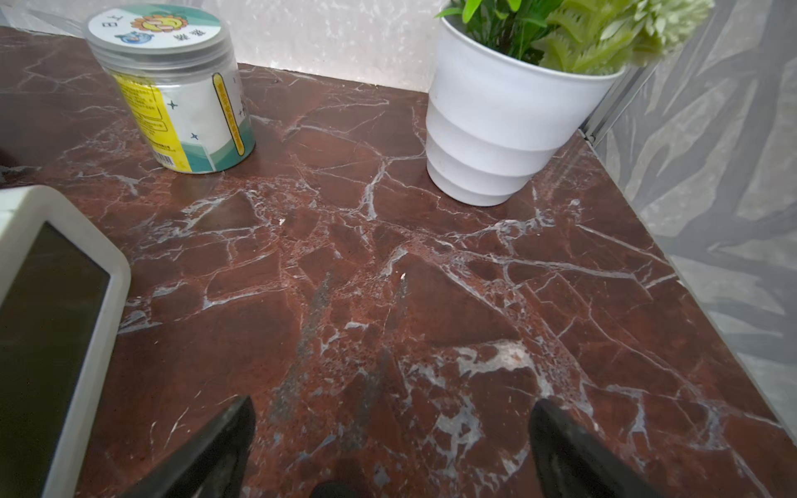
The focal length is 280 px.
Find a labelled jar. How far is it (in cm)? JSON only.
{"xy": [172, 86], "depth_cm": 18.3}
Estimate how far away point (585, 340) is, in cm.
19.7
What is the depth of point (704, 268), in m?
0.295
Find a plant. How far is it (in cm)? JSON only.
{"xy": [496, 129], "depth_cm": 19.0}
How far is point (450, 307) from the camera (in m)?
0.196
